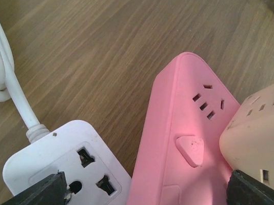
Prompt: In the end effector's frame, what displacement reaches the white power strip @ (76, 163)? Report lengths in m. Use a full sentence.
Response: Seen from the gripper's frame, the fingertips reach the white power strip @ (76, 163) by moving 0.035 metres to the left, 0.004 metres up and 0.012 metres forward.

